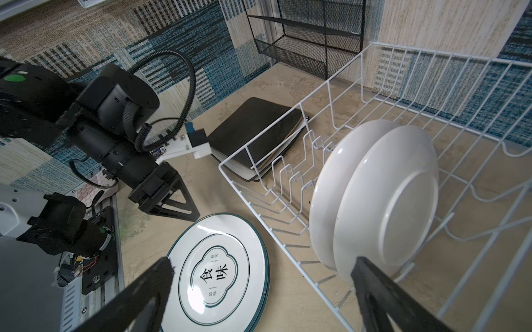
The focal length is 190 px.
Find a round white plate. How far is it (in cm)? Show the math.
Location: (344, 159)
Opposite edges: (314, 251), (372, 120)
Apparent size = √((372 - 314)² + (251 - 120)²) = 143 px
True size ≈ 15.7 cm
Distance = focal length · true size / apparent size = 190 · 15.7 / 143 = 20.9 cm
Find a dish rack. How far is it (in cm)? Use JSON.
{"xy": [464, 96], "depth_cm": 37.3}
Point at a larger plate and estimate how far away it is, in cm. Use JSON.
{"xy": [217, 255], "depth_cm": 34.6}
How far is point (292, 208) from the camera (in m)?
0.373
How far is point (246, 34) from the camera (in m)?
0.707
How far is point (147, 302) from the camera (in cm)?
7.5
